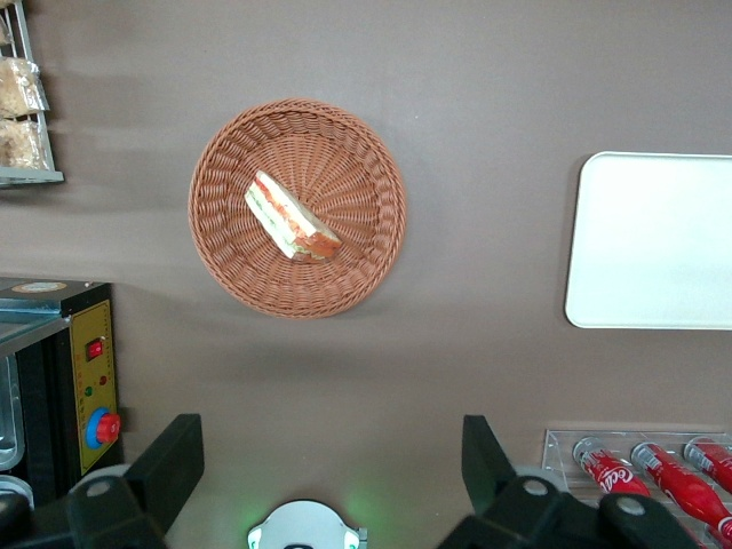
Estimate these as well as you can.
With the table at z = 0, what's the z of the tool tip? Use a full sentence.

The fingertips are 507 millimeters off the table.

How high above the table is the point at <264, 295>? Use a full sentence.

Measured up from the table, the point at <264, 295> is at 37 millimeters.

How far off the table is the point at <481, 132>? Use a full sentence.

The point at <481, 132> is 0 millimeters above the table.

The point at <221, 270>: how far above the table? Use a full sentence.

Measured up from the table, the point at <221, 270> is at 45 millimeters.

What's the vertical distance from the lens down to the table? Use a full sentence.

The camera is 657 millimeters above the table.

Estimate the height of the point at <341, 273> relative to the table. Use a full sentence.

Measured up from the table, the point at <341, 273> is at 17 millimeters.

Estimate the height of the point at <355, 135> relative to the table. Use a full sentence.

Relative to the table, the height of the point at <355, 135> is 46 millimeters.

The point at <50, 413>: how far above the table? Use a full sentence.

Measured up from the table, the point at <50, 413> is at 145 millimeters.

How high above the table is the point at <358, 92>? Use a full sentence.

The point at <358, 92> is 0 millimeters above the table.

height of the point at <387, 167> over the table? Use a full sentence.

Measured up from the table, the point at <387, 167> is at 55 millimeters.

